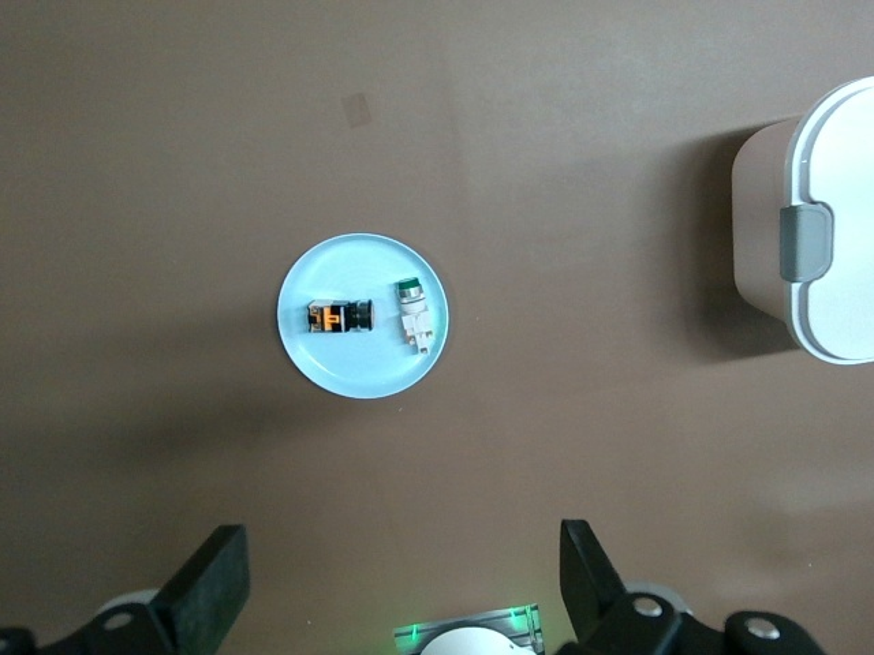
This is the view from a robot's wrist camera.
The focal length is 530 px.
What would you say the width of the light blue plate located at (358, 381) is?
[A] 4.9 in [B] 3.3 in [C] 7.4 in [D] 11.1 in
C
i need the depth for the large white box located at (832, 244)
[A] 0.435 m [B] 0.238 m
A
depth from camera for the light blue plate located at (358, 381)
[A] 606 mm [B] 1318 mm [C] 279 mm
A
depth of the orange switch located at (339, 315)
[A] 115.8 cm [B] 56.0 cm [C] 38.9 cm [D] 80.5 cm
B
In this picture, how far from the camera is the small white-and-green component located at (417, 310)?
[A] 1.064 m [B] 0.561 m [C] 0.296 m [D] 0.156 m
B
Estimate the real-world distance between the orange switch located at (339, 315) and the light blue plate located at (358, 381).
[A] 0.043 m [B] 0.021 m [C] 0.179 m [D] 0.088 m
D
